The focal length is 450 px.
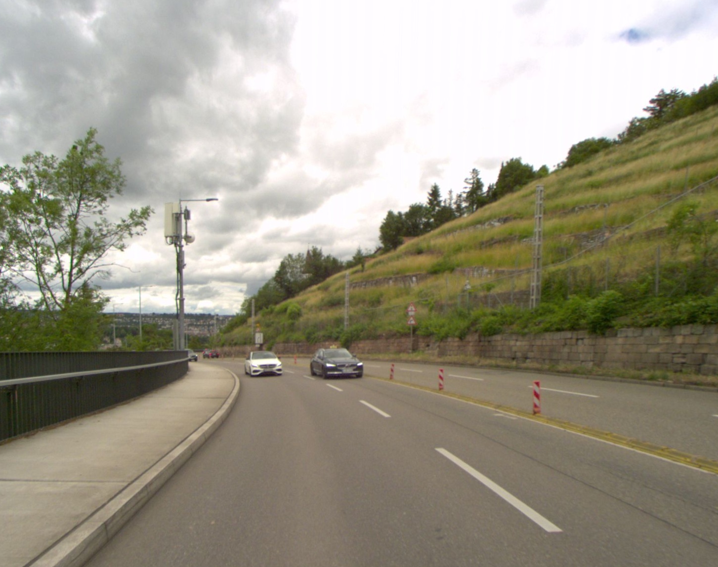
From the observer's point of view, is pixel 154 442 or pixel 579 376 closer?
pixel 154 442

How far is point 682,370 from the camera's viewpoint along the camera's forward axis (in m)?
14.0

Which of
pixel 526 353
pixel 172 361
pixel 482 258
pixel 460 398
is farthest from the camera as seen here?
pixel 482 258

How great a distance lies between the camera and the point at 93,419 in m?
8.59

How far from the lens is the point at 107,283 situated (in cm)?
1391

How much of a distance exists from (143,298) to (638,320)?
58510 millimetres

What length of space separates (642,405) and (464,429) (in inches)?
211

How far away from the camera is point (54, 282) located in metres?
11.6

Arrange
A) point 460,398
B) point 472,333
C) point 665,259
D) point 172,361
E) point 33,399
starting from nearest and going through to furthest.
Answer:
1. point 33,399
2. point 460,398
3. point 172,361
4. point 665,259
5. point 472,333

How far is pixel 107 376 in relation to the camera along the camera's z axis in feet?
30.2

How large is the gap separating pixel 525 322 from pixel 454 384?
744 cm

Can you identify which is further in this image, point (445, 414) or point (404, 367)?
point (404, 367)

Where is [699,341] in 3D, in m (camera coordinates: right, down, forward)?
(9.59, 1.72, 13.59)

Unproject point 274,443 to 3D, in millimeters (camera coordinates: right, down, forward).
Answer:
(-1510, 2828, 7535)

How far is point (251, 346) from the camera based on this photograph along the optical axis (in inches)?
2721

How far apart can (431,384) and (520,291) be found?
13272 mm

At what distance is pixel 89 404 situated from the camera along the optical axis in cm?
859

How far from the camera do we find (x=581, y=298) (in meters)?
20.2

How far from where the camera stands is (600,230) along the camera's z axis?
35.7 meters

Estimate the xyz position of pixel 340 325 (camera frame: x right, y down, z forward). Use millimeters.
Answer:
(-2233, 4747, 49799)

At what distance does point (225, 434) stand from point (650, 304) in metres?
15.1

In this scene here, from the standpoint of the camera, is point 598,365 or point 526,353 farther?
point 526,353

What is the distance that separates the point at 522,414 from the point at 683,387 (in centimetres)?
685
